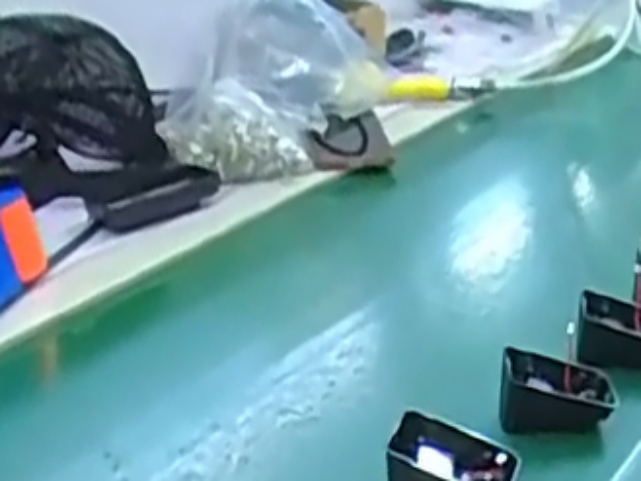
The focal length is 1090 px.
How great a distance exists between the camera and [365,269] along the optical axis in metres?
1.091

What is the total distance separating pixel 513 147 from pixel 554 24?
286mm

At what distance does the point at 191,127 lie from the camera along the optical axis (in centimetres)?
103.3

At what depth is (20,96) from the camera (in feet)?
3.388

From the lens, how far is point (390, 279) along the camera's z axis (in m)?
1.111

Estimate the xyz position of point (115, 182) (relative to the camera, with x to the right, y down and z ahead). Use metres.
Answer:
(-0.186, -0.053, 1.041)

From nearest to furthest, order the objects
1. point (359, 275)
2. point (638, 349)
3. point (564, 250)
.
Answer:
point (638, 349) → point (564, 250) → point (359, 275)

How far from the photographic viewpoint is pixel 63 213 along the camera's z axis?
930 millimetres

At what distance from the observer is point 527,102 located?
123.6cm

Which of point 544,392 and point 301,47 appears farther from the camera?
point 301,47

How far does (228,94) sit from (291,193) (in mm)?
105

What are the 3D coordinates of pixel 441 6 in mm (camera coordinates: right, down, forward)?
(182, -351, 1642)

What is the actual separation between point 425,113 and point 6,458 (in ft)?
2.132

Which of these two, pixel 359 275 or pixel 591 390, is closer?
pixel 591 390

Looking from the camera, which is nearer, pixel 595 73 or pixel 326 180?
pixel 326 180

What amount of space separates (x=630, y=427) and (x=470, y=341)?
430 millimetres

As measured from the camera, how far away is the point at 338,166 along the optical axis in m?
1.082

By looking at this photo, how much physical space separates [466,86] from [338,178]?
27.3 centimetres

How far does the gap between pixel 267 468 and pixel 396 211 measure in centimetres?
50.2

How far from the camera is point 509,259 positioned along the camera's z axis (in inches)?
39.11

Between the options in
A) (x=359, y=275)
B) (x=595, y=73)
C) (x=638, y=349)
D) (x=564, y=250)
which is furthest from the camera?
(x=595, y=73)

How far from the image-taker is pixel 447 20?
156.4cm

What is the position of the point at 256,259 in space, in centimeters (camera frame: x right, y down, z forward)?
(-5.8, 1.8, 101.1)
